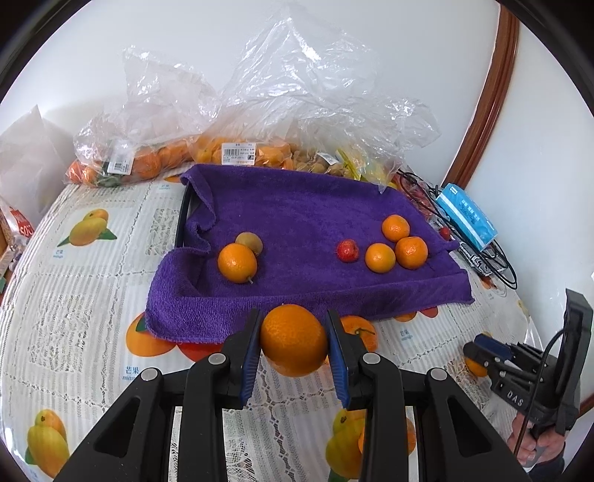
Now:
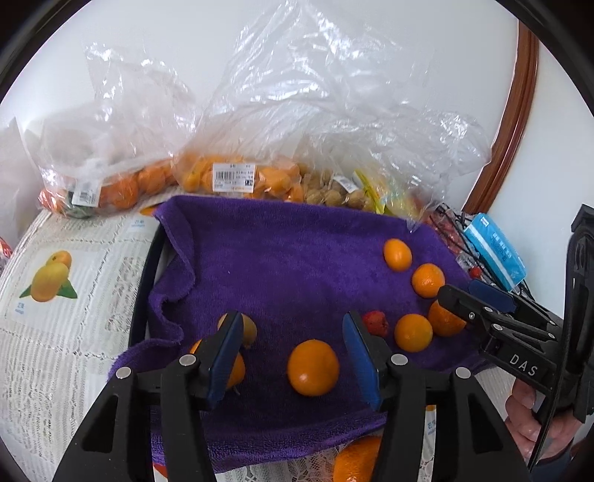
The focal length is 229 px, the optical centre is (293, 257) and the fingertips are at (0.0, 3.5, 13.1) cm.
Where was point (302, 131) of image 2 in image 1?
[292, 117]
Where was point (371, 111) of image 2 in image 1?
[334, 101]
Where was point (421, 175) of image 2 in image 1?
[384, 146]
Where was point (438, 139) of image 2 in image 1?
[390, 118]
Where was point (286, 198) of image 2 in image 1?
[280, 168]
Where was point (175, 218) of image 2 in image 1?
[199, 179]
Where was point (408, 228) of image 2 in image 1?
[379, 191]
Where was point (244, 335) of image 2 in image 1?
[254, 245]
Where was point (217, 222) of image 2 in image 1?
[229, 184]
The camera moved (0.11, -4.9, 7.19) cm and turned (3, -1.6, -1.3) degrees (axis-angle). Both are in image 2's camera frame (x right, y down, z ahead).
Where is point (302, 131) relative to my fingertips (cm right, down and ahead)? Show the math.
In image 1: (292, 117)
Lens distortion: too large to triangulate
Depth by eye ≈ 22.9 cm
Right of the camera ≈ 1.1 cm
Down from the camera ≈ -14.1 cm
Offset = (right, down, depth) − fingertips = (1.1, -14.1, 22.9) − (0.0, 3.5, 13.1) = (1.1, -17.6, 9.8) cm
Between the fingers? no
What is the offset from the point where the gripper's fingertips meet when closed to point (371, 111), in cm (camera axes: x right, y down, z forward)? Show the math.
In image 1: (334, 101)
Lens distortion: significant, but it mostly cancels in the depth
Corrected for the turn = (334, 101) rotated by (-3, 1.6, 1.3) degrees = (342, 118)
Shift in x = 342 − 371 = -29 px
Pixels from centre = 342 − 293 = 49 px
Depth = (focal length × move right − pixels from centre × move ahead) ÷ shift = (229 × 0.11 − 49 × 7.19) ÷ (-29) = (25.19 − 352.31) ÷ (-29) = -327.12 ÷ (-29) = 11.3 cm
Right of the camera ≈ 4.8 cm
Down from the camera ≈ -8.9 cm
Offset = (right, down, depth) − fingertips = (4.8, -8.9, 11.3) − (0.0, 3.5, 13.1) = (4.8, -12.4, -1.8) cm
Between the fingers? no
